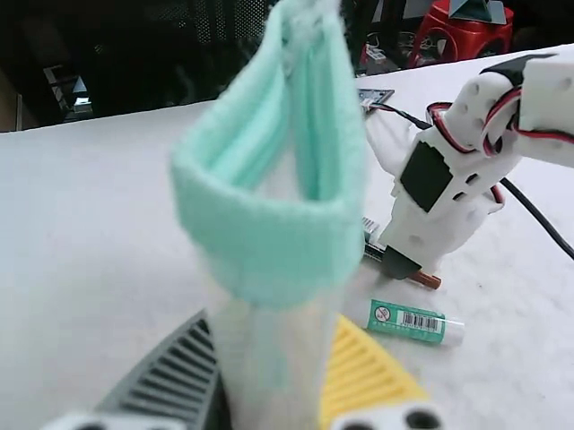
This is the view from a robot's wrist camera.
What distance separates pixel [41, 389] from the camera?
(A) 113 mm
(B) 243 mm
(B) 243 mm
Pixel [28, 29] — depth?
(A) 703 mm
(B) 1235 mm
(B) 1235 mm
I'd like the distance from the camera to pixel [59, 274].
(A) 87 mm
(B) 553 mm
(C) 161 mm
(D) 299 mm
(D) 299 mm
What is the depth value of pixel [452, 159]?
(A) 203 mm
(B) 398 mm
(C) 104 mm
(A) 203 mm
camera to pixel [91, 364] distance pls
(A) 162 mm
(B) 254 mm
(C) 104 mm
(B) 254 mm
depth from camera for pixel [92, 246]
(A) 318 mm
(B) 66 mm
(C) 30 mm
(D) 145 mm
(A) 318 mm
